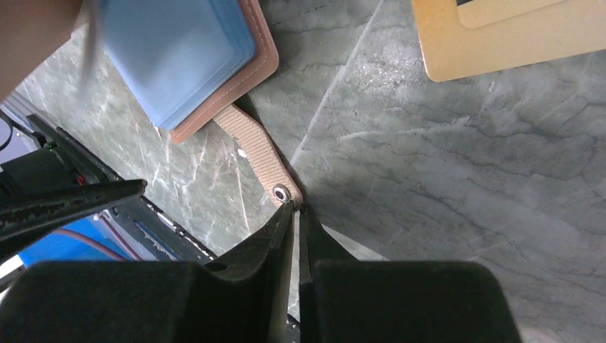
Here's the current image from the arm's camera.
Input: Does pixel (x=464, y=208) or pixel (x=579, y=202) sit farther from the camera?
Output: pixel (x=464, y=208)
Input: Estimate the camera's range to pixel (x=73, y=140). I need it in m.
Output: roughly 0.382 m
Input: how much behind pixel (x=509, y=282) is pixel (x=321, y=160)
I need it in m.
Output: roughly 0.026 m
